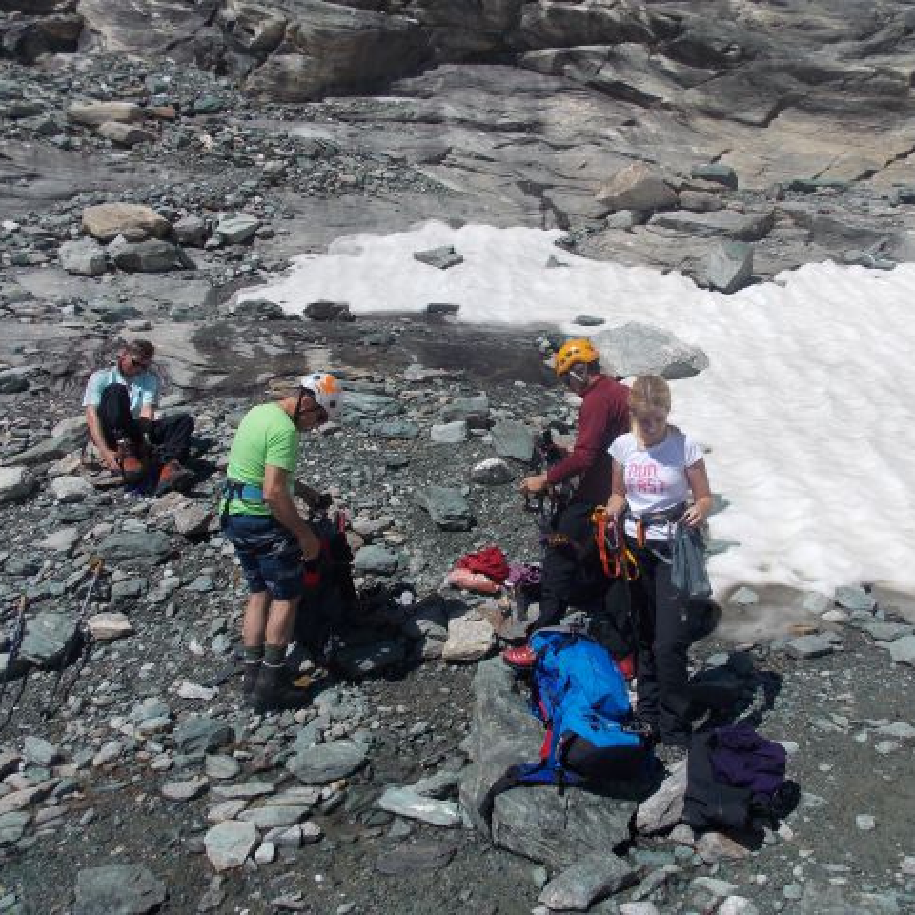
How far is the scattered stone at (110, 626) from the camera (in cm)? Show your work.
Opposite edges: (86, 626), (133, 626)
Actual size ≈ 35.9 cm
Size in the image = 133 - 86 = 47 px
Focal length ≈ 950 px
Depth = focal length · actual size / size in the image = 950 · 35.9 / 47 = 725.6 cm
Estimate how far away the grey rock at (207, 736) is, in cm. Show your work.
Opposite edges: (173, 734), (234, 734)
Actual size ≈ 40.5 cm
Size in the image = 234 - 173 = 61 px
Depth = focal length · actual size / size in the image = 950 · 40.5 / 61 = 630.7 cm
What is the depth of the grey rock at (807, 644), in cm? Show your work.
Opposite edges: (787, 650), (832, 641)
Actual size ≈ 35.4 cm
Size in the image = √((832 - 787)² + (650 - 641)²) = 46 px
Depth = focal length · actual size / size in the image = 950 · 35.4 / 46 = 731.1 cm
